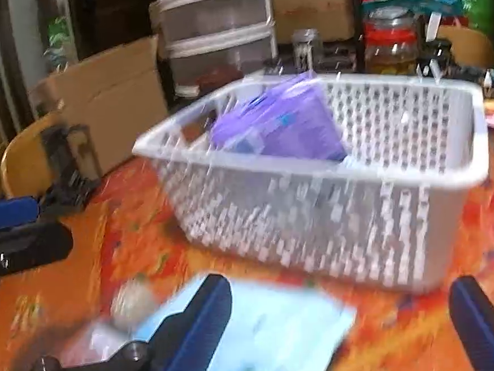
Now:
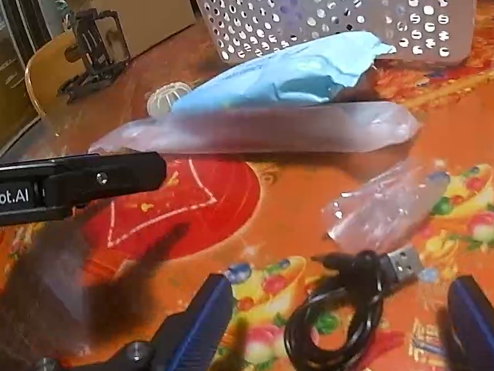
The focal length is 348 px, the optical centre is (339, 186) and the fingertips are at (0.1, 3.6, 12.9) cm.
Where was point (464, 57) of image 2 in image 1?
[440, 279]
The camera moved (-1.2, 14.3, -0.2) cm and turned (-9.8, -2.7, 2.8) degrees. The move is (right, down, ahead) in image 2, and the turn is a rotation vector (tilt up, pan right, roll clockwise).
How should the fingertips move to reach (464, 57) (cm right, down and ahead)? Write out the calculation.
Match in image 1: (440, 279)
Lens distortion: too large to triangulate
Depth by eye ≈ 28.0 cm
Right of the camera ≈ 11.1 cm
Down from the camera ≈ -11.4 cm
From the fingertips = (right, down, depth) - fingertips = (11.1, -11.4, 28.0) - (0.1, 3.6, 12.9) = (11.0, -15.0, 15.1) cm
Between the fingers? no
